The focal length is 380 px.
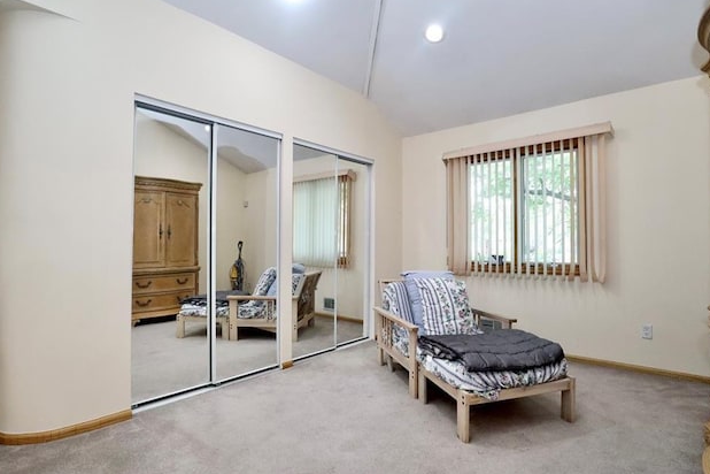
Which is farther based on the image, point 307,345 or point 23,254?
point 307,345

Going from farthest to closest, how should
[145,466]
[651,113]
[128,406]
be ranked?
[651,113], [128,406], [145,466]

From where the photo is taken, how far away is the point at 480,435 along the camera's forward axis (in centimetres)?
219

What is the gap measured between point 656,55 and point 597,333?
7.84 ft

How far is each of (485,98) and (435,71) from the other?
2.00ft

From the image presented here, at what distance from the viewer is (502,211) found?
4014 mm

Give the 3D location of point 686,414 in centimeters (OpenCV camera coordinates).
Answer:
(214, 115, 244)

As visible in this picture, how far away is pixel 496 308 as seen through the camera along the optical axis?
4103mm

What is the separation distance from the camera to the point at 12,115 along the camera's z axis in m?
2.07

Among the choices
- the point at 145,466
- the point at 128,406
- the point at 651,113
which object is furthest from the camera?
the point at 651,113

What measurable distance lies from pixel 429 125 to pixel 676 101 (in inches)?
89.7

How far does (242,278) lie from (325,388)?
1.10 metres

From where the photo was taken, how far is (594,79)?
3319mm

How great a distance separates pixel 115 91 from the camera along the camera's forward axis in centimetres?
235

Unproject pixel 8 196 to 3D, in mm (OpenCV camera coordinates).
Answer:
(-1866, -220, 2058)

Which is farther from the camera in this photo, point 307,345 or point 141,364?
point 307,345

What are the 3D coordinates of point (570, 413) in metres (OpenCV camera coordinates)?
(1.32, 1.08, 2.32)

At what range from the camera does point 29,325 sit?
2084 millimetres

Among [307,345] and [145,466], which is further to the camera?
[307,345]

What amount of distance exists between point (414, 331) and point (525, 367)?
0.76 meters

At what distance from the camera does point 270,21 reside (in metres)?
2.96

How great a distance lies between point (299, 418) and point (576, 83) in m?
3.60

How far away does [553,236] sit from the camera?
12.1 feet
